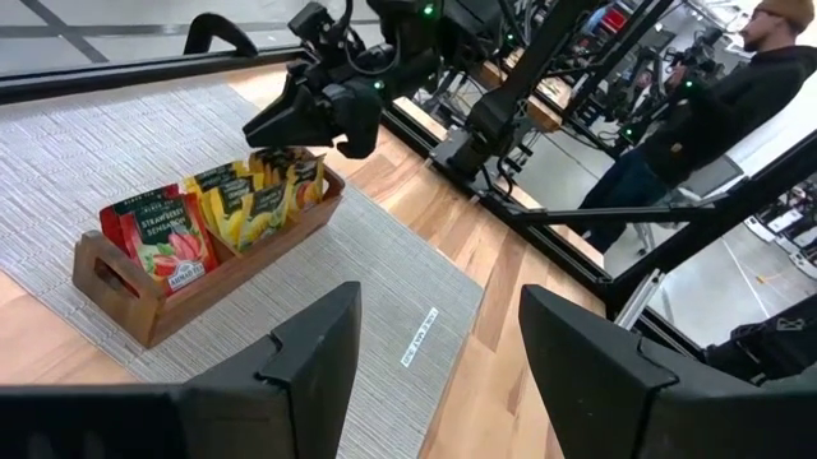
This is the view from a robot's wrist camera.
Where does the thin yellow-edged packet seen at [222, 198] sit laterally compared with the fingertips?
Answer: Left: 17.5 cm
how far is the thin yellow-edged packet seen at [222, 198] in front of gripper along the direction its pointing
Answer: Roughly 25.0 cm
